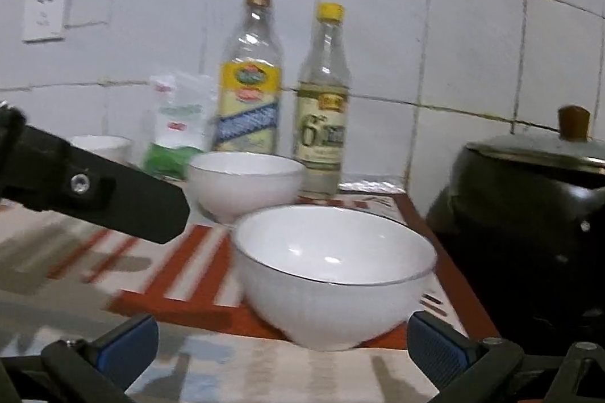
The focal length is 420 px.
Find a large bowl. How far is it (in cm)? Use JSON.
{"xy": [355, 299], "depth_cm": 19.0}
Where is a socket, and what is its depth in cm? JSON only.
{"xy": [46, 1], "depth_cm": 53.1}
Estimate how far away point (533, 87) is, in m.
0.52
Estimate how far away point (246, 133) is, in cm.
51.9
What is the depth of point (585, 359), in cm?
7.3
